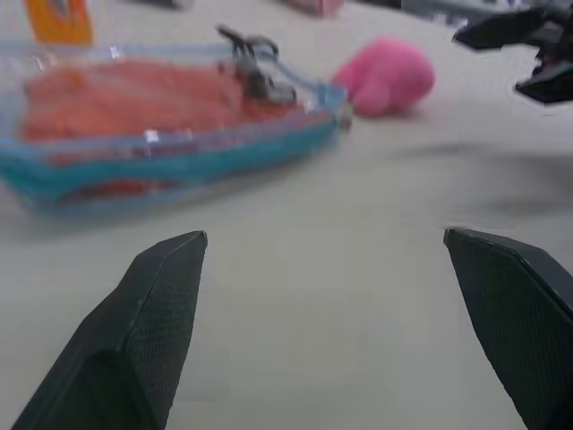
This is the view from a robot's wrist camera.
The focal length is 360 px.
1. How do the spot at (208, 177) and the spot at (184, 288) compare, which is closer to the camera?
the spot at (184, 288)
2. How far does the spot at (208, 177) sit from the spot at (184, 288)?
14.0 centimetres
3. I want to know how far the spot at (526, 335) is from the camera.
6.9 centimetres
